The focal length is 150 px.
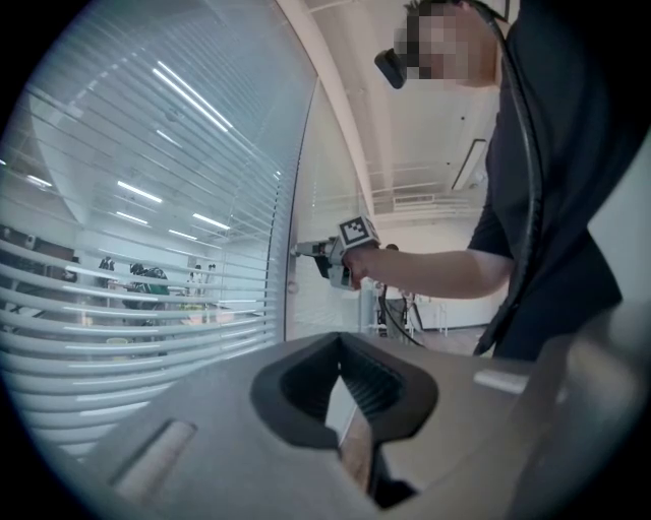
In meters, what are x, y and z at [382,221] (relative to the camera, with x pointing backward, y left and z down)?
(-3.528, -1.273, -0.868)

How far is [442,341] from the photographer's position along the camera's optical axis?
2338 mm

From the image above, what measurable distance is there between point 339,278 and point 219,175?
31.8 centimetres

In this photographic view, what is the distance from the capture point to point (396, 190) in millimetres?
3204

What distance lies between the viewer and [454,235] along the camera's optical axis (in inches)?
118.13

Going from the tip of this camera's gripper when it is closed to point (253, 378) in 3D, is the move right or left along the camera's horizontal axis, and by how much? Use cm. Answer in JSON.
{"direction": "left", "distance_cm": 4.1}

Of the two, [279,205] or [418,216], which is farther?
[418,216]

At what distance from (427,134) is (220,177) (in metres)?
2.90

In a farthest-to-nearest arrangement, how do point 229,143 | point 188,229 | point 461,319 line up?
1. point 461,319
2. point 229,143
3. point 188,229

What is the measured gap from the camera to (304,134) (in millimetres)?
499

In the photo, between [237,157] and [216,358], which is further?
[237,157]

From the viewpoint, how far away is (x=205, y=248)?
0.717ft

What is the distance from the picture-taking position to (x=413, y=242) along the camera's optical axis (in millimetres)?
3304

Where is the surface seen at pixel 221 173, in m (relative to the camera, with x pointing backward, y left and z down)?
(-0.237, 0.208, -0.163)

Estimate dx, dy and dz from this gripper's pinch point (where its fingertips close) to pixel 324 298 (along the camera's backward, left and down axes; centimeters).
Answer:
(-49.2, 2.7, 10.7)

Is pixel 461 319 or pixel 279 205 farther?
pixel 461 319

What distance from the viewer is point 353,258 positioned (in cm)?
31.4

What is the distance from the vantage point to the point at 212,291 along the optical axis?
0.731 ft

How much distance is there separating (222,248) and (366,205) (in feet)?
6.78

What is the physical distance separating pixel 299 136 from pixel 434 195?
3682 mm

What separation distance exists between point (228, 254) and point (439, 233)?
13.286ft

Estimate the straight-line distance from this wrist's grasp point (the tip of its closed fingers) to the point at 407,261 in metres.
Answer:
0.23

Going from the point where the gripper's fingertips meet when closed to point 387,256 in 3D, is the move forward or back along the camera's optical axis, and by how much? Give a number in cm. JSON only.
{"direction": "forward", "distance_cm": 18.8}

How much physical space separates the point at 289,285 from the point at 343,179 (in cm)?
91.8

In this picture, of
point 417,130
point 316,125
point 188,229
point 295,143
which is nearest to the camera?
point 188,229

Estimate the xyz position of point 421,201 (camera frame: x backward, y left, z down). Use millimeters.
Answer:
(-3144, -2124, -1311)

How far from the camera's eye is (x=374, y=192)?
324.5 centimetres
